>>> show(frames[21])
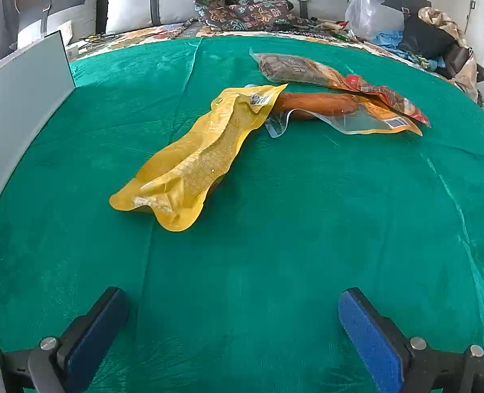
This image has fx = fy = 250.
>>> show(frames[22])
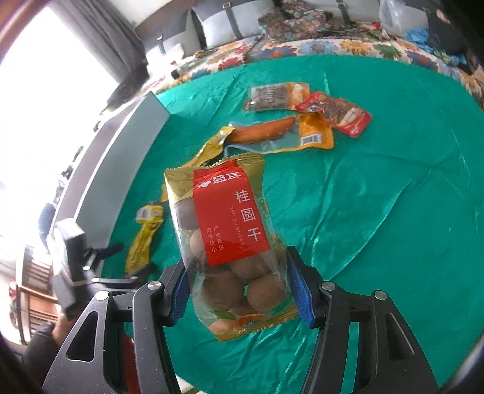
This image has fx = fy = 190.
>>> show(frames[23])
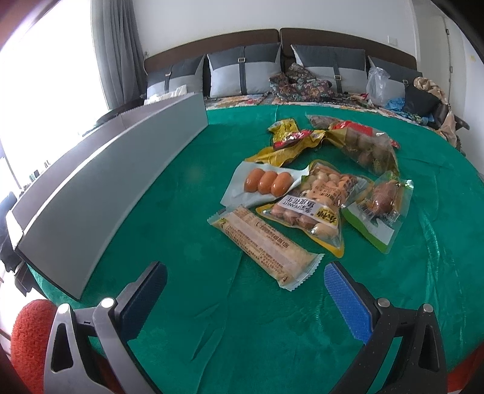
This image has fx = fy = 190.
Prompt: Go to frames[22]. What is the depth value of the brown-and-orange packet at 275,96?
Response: Roughly 12.0 inches.

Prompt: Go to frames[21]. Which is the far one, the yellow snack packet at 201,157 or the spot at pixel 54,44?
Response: The spot at pixel 54,44.

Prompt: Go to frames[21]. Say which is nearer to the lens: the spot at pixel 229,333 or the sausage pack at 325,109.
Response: The spot at pixel 229,333.

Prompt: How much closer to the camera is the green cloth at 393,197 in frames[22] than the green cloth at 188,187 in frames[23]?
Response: 3.5 inches.

